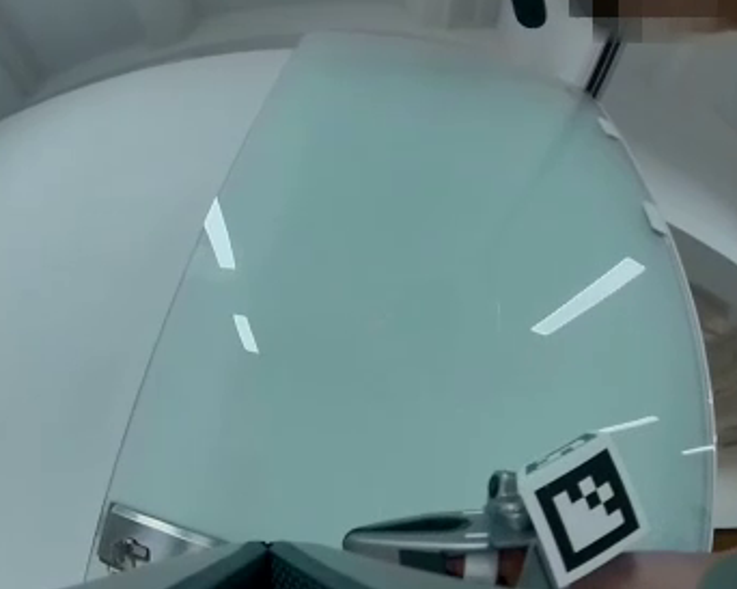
1. Say the depth of the spot at pixel (285,320).
approximately 40.3 centimetres
2. Distance, the spot at pixel (220,389) to the spot at pixel (358,499)?
approximately 20.5 centimetres
3. Depth to the spot at pixel (358,499), please.
approximately 30.7 centimetres
4. Which has more distance from the camera: the spot at pixel (220,389) or the spot at pixel (229,288)?
the spot at pixel (229,288)
5. How far off is the spot at pixel (184,430) from whoever took this picture?
approximately 31.3 centimetres
6. Along the viewing direction, how far away is the spot at pixel (169,508)?
approximately 26.3 centimetres
7. Depth to the spot at pixel (311,277), please.
approximately 44.0 centimetres
